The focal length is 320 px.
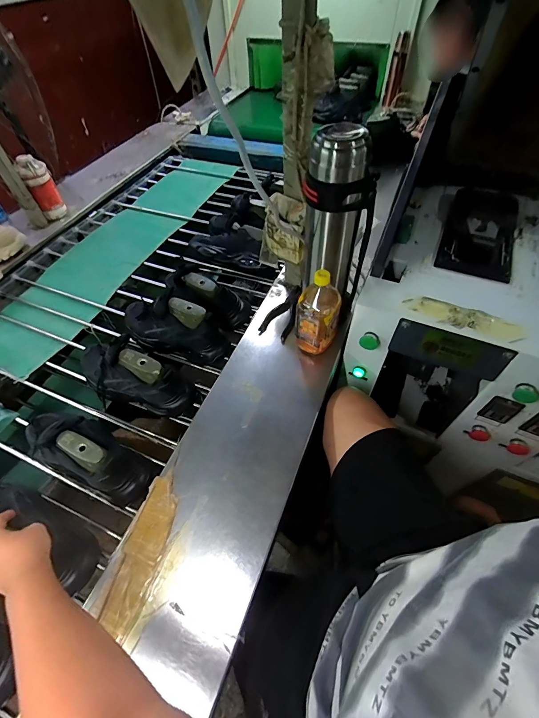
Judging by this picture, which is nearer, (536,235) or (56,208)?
(536,235)

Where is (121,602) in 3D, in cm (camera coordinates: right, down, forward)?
(-22.9, 37.7, 49.9)

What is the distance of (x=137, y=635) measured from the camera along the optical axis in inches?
18.66

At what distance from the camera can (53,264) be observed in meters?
1.144

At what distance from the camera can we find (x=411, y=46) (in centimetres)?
180.8

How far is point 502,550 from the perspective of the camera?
0.939 ft

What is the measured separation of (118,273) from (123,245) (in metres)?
0.180

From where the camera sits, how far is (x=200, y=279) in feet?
2.595

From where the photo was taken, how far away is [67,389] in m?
1.238

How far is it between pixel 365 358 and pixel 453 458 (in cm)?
43.6

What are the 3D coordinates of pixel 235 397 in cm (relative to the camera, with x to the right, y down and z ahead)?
(-7.6, 8.6, 70.9)

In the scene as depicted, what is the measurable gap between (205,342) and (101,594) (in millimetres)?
500

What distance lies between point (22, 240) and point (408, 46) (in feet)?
7.371

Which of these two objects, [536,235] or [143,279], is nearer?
[536,235]

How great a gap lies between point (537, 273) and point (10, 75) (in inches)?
81.94

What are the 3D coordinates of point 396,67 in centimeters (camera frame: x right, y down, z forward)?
(75.0, -172.3, 190.4)

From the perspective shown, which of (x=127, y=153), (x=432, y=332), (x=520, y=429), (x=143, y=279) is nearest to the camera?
(x=432, y=332)

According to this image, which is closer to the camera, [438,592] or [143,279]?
[438,592]

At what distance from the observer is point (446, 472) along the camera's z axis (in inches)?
37.46

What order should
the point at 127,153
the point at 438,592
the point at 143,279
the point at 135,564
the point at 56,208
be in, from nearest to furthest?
the point at 438,592
the point at 135,564
the point at 143,279
the point at 56,208
the point at 127,153

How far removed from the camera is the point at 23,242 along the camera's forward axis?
108.3 cm

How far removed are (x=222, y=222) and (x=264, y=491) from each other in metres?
0.924

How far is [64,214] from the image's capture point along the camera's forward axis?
1.243 meters
